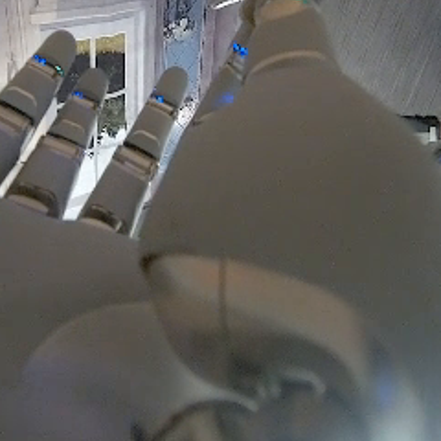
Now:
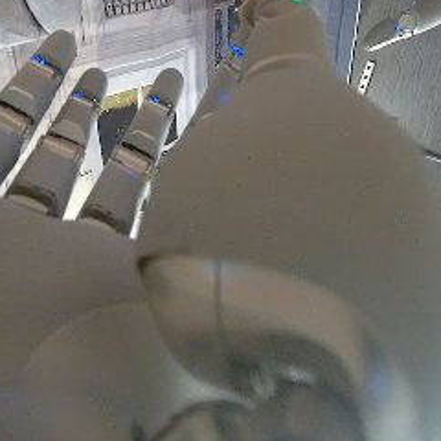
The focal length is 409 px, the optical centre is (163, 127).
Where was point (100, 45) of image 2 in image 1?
out of view
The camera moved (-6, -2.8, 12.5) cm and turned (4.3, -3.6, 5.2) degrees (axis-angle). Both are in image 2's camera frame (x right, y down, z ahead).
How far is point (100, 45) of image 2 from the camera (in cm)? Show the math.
Same point in image 1: out of view, so can't triangulate
Estimated depth ~ 65.5 cm
